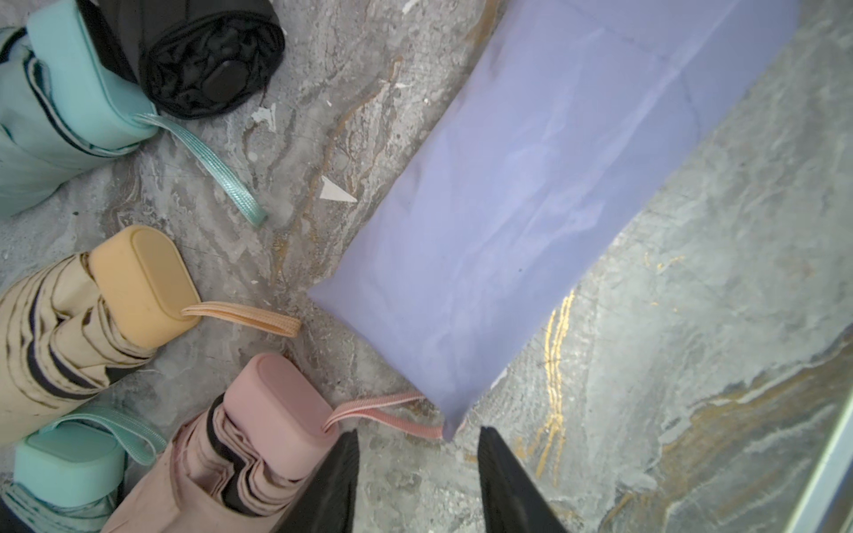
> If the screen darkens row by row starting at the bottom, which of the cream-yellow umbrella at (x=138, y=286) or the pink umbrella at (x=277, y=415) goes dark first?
the pink umbrella
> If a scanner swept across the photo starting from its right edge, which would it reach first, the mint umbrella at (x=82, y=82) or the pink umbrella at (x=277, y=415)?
the pink umbrella
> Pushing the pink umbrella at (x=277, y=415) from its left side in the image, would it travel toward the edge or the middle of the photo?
the middle
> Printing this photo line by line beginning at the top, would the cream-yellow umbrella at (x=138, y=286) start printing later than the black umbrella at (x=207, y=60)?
yes
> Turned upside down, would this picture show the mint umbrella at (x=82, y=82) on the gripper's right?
yes
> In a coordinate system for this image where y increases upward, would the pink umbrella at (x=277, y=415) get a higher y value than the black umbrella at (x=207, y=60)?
no
